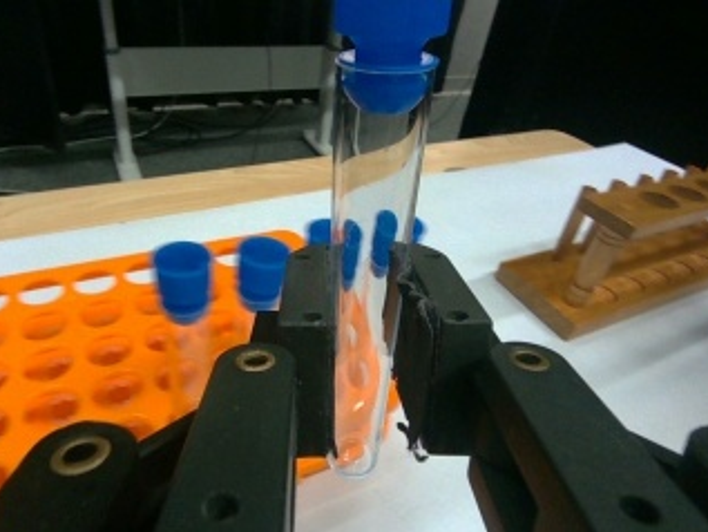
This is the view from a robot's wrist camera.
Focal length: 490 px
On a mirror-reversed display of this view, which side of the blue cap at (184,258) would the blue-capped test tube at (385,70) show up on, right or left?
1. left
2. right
1

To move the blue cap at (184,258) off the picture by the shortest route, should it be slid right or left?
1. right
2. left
2

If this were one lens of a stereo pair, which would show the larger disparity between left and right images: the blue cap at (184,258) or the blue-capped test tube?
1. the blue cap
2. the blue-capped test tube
2

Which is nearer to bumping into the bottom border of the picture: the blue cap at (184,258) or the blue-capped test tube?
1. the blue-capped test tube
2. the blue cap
2

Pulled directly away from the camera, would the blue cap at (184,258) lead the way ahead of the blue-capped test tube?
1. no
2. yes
2

